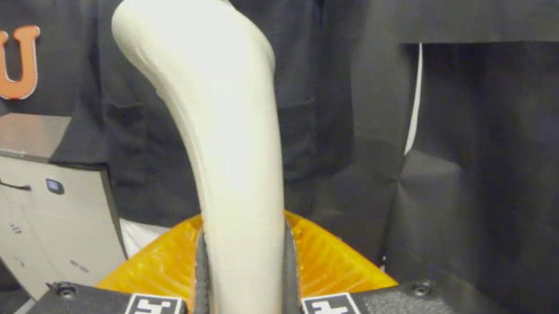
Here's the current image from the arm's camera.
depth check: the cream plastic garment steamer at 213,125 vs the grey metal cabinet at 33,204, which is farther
The grey metal cabinet
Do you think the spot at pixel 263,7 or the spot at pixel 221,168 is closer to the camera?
The spot at pixel 221,168
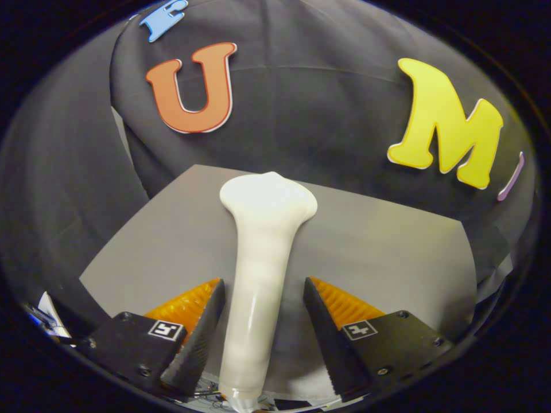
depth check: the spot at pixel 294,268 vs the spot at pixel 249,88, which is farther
The spot at pixel 249,88
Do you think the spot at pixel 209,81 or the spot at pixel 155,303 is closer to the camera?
The spot at pixel 155,303
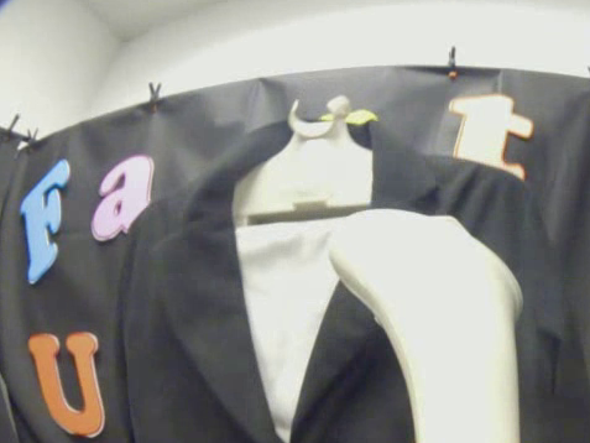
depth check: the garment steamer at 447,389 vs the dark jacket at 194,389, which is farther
The dark jacket
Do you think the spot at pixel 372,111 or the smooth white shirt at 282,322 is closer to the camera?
The smooth white shirt at 282,322
